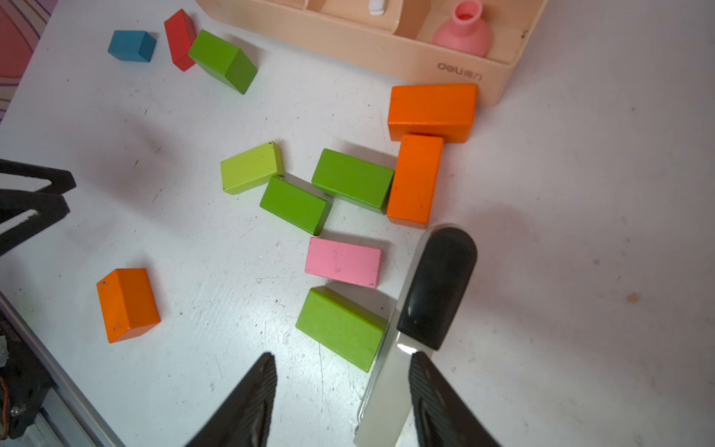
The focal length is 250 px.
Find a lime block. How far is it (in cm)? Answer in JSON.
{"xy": [251, 167], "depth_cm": 23.6}
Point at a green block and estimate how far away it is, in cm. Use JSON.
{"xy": [340, 329], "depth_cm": 18.1}
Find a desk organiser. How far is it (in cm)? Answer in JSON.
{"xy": [386, 58], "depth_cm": 20.0}
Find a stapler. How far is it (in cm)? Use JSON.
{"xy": [437, 286], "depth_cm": 14.0}
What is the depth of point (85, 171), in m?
0.321
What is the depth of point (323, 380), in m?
0.205
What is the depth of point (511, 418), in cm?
16.8
